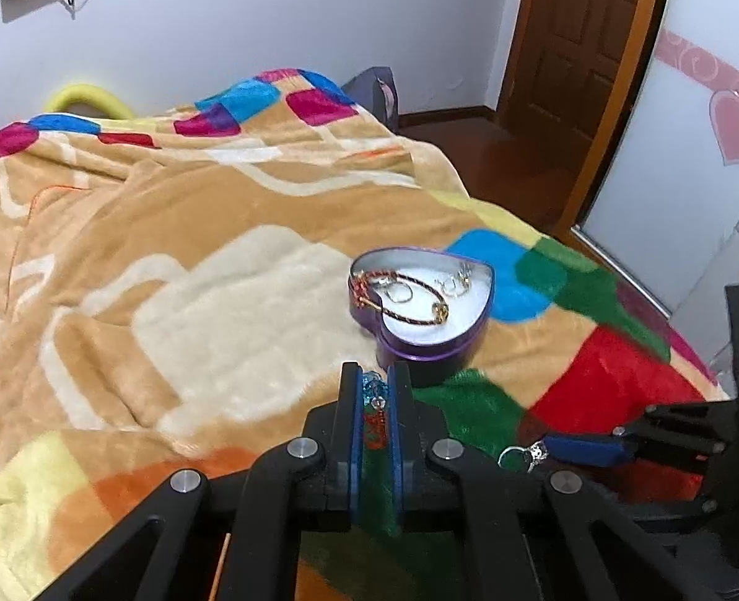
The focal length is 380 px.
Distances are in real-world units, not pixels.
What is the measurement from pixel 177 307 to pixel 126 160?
353 millimetres

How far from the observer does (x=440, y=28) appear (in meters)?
1.46

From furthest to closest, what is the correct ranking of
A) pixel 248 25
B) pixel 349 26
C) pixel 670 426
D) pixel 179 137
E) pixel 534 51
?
pixel 534 51
pixel 349 26
pixel 248 25
pixel 179 137
pixel 670 426

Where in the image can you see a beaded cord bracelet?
[373, 406]

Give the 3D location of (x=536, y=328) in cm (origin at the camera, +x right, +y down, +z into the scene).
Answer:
(12.0, 2.1, 25.7)

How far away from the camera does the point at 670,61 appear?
0.64 metres

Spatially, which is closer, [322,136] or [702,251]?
[322,136]

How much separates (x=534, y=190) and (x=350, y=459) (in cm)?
170.7

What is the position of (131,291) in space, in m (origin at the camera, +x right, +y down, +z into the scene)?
(-0.186, -0.004, 0.255)

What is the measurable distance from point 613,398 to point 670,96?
1039mm

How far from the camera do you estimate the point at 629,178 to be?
93.8 cm

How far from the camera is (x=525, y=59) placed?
5.286 feet

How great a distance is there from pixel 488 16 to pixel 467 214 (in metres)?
1.91

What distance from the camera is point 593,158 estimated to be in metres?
0.99

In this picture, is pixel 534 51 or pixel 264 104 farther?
pixel 534 51

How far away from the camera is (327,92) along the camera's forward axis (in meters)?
0.66

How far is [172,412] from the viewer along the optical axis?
0.659 ft

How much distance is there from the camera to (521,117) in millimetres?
1821
